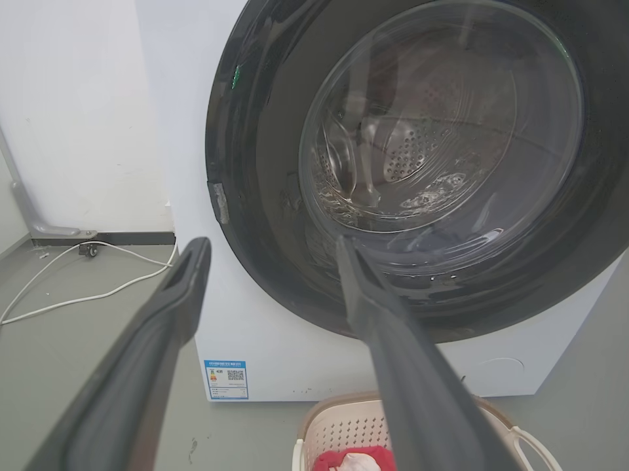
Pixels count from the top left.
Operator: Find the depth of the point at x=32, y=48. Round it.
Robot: 71cm
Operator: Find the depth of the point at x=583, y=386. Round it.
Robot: 68cm
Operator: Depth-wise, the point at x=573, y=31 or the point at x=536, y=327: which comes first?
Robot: The point at x=573, y=31
